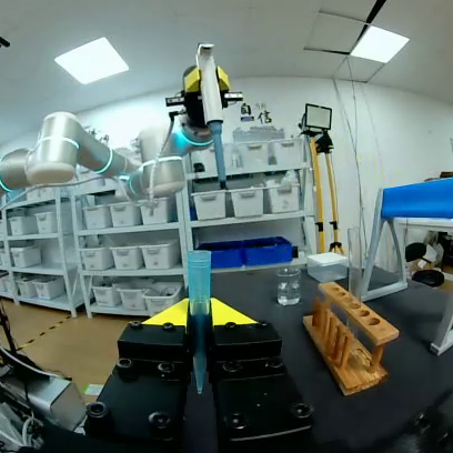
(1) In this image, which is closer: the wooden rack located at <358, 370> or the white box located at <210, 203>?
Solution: wooden rack
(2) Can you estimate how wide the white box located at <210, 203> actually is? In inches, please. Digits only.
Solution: 9.6
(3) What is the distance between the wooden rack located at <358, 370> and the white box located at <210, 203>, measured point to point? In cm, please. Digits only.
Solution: 179.5
